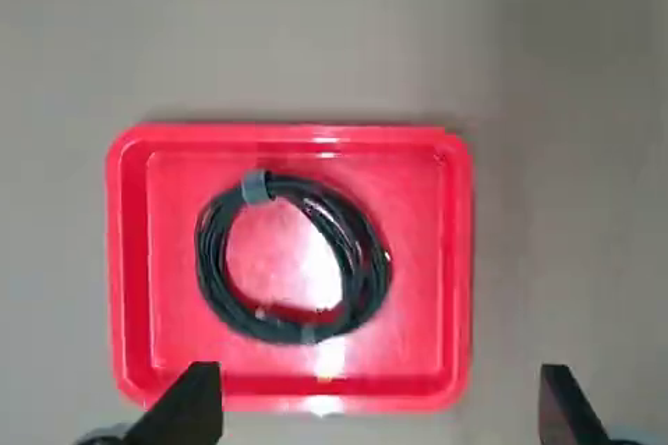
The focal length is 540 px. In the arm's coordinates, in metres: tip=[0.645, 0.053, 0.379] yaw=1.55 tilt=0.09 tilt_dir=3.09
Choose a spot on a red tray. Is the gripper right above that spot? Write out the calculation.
Red tray: at (138, 272)
Spot straight below the gripper: (410, 233)
Error right in the image ≈ -0.262 m
Error up in the image ≈ -0.035 m
Image right, in the arm's axes = (cos(yaw), sin(yaw)) = (cos(1.55), sin(1.55)) = (0.021, 1.000)
Image up, in the arm's axes = (-sin(yaw), cos(yaw)) = (-1.000, 0.021)
Move = error right × image right + error up × image up = -0.262 × (0.021, 1.000) + (-0.035) × (-1.000, 0.021) = (0.029, -0.263) m
New position = tip + move = (0.645, 0.053) + (0.029, -0.263) = (0.674, -0.210) m
Distance to move = √(0.029² + (-0.263)²) = 0.265 m
Lined up (within 0.02 m)? 0.265 ≥ 0.02, so no
